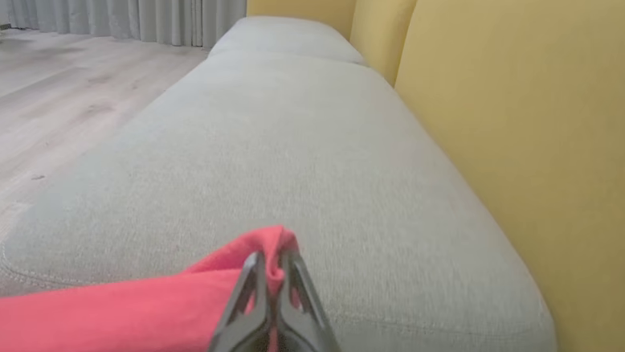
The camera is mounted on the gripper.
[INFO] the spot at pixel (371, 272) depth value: 35cm
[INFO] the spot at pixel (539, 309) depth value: 37cm
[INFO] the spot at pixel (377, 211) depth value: 43cm
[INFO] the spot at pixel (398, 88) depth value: 126cm
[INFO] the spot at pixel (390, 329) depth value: 32cm
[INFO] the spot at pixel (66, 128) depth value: 143cm
